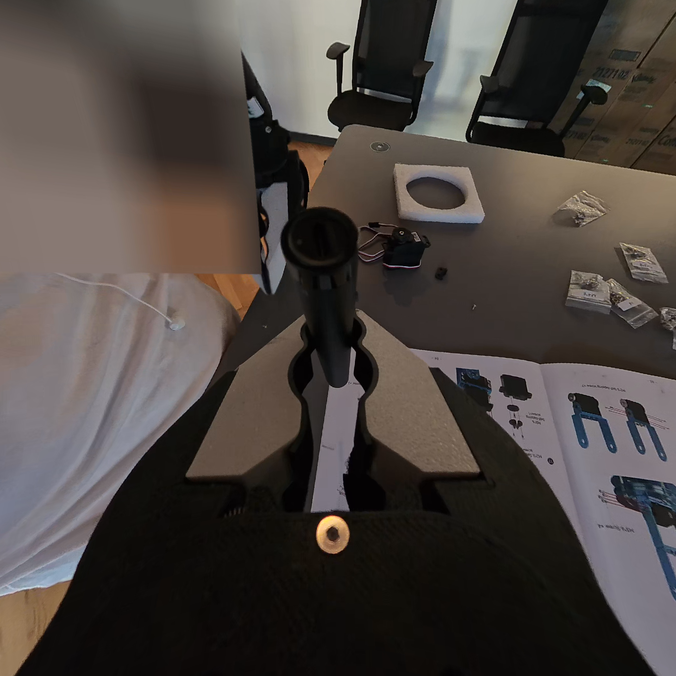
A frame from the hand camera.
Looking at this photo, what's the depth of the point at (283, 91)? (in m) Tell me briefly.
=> Approximately 2.24 m.
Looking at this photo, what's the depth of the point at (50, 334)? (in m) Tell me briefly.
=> Approximately 0.19 m.
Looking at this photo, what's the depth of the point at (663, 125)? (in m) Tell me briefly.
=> Approximately 1.92 m.
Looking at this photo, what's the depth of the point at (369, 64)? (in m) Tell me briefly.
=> Approximately 1.90 m.
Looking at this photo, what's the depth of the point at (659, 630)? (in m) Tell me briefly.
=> Approximately 0.18 m.
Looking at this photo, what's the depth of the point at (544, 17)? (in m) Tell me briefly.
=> Approximately 1.54 m.
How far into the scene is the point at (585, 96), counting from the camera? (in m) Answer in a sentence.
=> I'd estimate 1.52 m.
